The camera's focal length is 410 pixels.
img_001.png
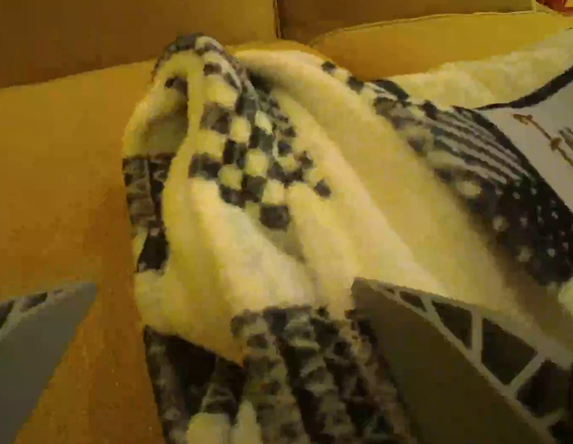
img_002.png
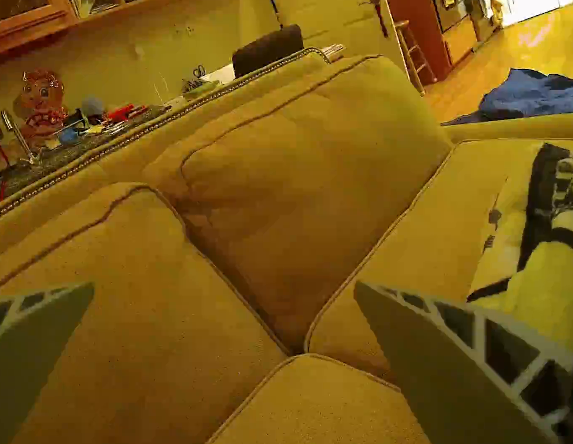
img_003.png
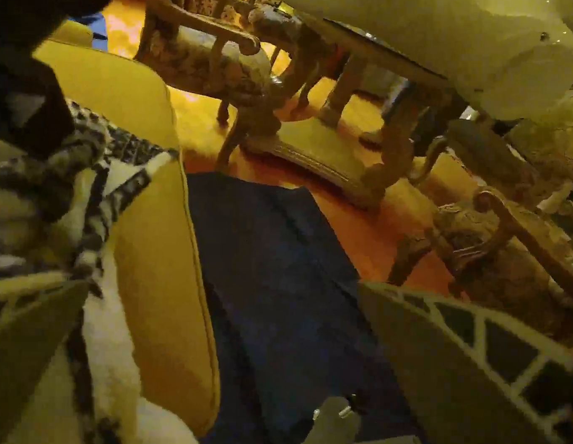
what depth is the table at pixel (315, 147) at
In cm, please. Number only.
206.5
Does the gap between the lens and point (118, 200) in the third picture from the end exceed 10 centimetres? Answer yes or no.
yes
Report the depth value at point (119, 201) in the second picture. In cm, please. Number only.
50.2
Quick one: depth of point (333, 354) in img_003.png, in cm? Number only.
122.1
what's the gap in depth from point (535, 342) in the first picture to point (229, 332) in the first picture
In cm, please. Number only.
6.0
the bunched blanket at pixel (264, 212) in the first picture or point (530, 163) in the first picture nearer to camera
bunched blanket at pixel (264, 212) in the first picture
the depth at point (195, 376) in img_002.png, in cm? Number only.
45.2
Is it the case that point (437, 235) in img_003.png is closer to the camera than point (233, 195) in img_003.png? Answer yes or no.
yes
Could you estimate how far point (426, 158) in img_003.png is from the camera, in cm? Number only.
259.0
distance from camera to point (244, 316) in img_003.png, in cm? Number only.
118.4
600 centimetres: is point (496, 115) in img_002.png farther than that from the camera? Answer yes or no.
no
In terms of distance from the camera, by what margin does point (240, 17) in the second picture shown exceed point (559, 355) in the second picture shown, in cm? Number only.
248.7
